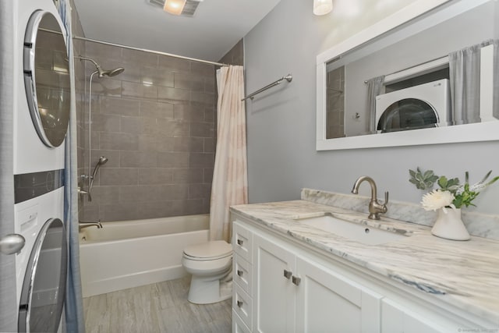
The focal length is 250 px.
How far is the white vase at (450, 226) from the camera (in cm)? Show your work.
Opposite edges: (431, 232), (468, 232)
Physical size ≈ 13.5 cm
Size in pixels = 468 - 431 = 37 px
Depth = focal length · physical size / size in pixels = 250 · 13.5 / 37 = 91.2 cm
